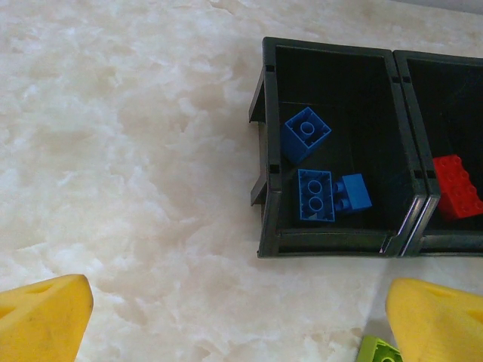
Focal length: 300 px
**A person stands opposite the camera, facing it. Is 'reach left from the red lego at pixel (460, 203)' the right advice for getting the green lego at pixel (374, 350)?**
No.

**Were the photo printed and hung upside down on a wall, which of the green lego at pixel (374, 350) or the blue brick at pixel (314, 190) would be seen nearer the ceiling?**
The green lego.

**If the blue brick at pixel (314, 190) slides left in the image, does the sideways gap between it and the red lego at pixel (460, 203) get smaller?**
No.

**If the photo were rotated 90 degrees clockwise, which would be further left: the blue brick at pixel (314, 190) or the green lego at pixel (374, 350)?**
The green lego.

